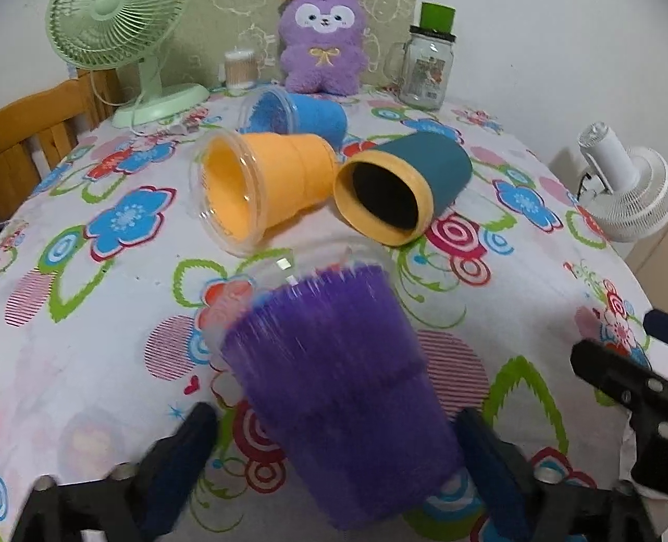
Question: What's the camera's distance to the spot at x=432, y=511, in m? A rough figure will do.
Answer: 0.10

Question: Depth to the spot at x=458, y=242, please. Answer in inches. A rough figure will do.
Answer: 9

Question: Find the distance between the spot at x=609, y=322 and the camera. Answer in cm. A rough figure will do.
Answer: 18

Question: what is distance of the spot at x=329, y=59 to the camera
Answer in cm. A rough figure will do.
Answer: 42

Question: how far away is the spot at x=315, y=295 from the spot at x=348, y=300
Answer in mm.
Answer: 9

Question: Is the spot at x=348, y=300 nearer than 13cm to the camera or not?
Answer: yep

